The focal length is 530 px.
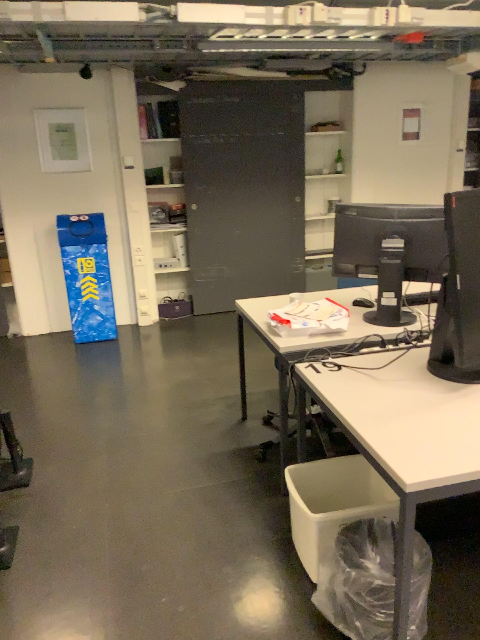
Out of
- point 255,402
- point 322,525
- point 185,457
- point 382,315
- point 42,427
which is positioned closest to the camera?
point 322,525

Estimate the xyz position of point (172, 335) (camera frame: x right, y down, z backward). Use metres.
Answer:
(-0.59, 0.20, -4.69)

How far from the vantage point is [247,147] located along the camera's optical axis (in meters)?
4.90

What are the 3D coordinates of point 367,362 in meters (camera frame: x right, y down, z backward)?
(0.49, 0.19, -2.02)

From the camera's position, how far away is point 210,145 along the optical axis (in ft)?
15.8

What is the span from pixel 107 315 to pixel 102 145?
1.46 metres

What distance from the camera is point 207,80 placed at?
183 inches

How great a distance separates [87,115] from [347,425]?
12.6ft

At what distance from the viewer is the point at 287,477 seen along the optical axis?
2.07 metres

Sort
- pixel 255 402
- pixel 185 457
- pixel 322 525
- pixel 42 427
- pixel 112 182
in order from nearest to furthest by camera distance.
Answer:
pixel 322 525
pixel 185 457
pixel 42 427
pixel 255 402
pixel 112 182

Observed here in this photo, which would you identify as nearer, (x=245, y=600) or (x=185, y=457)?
(x=245, y=600)

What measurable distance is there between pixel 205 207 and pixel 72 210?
1.18 m

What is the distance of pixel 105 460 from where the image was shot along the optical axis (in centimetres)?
277

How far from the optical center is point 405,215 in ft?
7.82

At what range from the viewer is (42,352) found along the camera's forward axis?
14.3 ft

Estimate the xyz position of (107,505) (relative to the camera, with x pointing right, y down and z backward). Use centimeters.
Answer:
(-60, 87, -241)

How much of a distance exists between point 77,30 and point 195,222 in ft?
7.54

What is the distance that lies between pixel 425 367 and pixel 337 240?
2.78ft

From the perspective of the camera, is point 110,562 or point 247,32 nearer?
point 110,562

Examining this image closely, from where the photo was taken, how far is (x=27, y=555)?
2.13 meters

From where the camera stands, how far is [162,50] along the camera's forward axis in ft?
10.8

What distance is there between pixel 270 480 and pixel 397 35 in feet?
8.52

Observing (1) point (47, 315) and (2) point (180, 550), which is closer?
(2) point (180, 550)
